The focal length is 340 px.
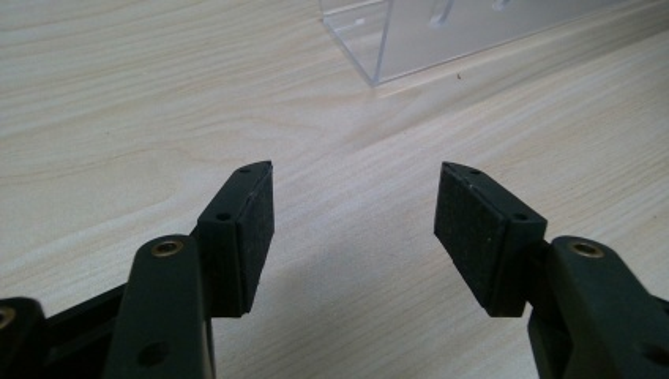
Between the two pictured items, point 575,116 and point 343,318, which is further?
point 575,116

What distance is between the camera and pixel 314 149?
0.16m

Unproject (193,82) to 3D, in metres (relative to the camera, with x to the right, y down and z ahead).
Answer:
(-0.074, -0.056, 0.178)

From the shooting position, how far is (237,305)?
78 mm

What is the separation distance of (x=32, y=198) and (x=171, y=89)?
0.08 meters

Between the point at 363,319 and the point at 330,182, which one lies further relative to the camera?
the point at 330,182

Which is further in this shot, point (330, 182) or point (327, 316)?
point (330, 182)

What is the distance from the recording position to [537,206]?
0.497 ft

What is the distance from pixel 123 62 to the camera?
0.18m

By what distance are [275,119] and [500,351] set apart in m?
0.14

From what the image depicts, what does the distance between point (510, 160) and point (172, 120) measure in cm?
16.3

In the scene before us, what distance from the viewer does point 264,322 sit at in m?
0.12

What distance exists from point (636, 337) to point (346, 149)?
125mm

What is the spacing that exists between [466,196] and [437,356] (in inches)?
2.49

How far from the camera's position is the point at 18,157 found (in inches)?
5.90

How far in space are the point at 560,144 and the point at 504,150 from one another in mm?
31

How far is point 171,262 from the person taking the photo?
65mm

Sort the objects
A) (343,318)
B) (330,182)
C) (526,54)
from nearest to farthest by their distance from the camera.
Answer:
(343,318), (330,182), (526,54)

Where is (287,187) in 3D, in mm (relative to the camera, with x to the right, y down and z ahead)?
(-20, -1, 149)

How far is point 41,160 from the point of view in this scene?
0.491 ft

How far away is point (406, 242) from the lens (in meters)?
0.14

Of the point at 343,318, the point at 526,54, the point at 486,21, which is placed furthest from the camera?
the point at 526,54

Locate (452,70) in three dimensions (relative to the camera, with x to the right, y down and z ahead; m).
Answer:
(0.066, -0.067, 0.192)
